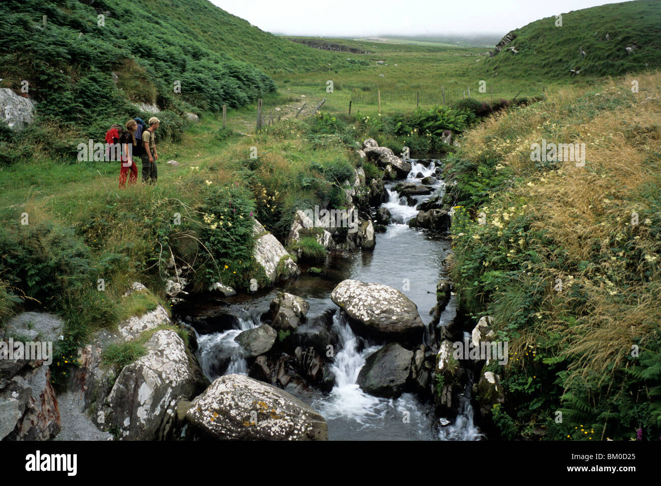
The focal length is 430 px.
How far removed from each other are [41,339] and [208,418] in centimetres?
320

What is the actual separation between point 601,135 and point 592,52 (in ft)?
131

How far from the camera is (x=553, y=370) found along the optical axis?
24.2ft

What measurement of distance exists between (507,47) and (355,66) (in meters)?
20.7

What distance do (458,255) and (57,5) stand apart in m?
24.3

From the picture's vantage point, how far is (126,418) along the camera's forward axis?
750 cm

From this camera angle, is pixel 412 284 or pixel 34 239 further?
pixel 412 284

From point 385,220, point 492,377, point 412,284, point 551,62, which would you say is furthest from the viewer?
point 551,62

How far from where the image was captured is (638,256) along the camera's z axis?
7.51 meters

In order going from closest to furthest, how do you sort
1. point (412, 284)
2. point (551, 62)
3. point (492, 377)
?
point (492, 377) → point (412, 284) → point (551, 62)

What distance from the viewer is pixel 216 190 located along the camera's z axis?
1375cm

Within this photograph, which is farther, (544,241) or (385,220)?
(385,220)

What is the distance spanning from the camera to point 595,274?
7.68 metres

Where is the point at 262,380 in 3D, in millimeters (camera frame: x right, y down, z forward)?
(-1475, 2977, 9383)

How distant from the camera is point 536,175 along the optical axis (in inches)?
484

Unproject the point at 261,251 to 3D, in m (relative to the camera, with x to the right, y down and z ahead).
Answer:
(-2.15, 0.26, 13.41)

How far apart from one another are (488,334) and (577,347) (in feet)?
7.29

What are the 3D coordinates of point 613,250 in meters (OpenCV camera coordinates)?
(5.13, 0.14, 7.81)

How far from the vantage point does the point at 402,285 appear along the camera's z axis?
42.8 ft

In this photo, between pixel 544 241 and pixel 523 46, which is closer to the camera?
pixel 544 241

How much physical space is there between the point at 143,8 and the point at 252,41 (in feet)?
55.4

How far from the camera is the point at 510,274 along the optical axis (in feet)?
29.1

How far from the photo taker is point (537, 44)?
50.3 m
